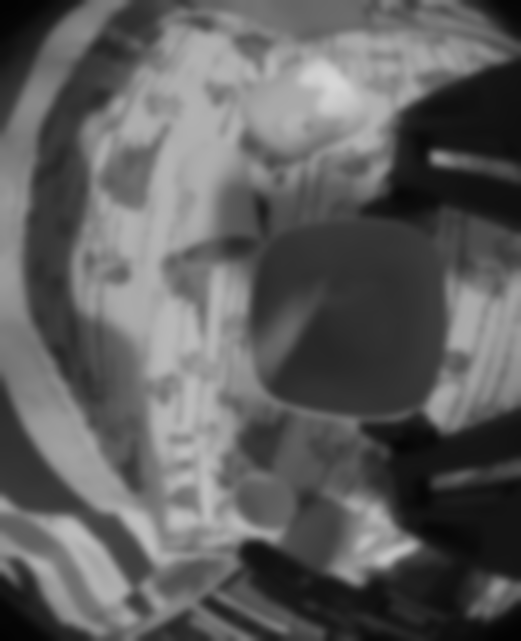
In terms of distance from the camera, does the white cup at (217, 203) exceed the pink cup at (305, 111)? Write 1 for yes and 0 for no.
1
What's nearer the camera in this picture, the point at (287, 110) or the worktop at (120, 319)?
the point at (287, 110)
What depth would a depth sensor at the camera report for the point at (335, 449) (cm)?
about 21.8 cm
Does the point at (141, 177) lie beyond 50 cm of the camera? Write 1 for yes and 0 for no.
0
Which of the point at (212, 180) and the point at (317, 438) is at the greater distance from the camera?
the point at (317, 438)
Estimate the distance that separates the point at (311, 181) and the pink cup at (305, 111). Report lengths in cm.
about 7.6 cm
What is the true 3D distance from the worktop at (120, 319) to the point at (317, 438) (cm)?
about 24.2 cm
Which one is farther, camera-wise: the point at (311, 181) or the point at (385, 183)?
the point at (311, 181)
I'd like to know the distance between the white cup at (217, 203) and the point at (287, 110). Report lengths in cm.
about 9.8 cm
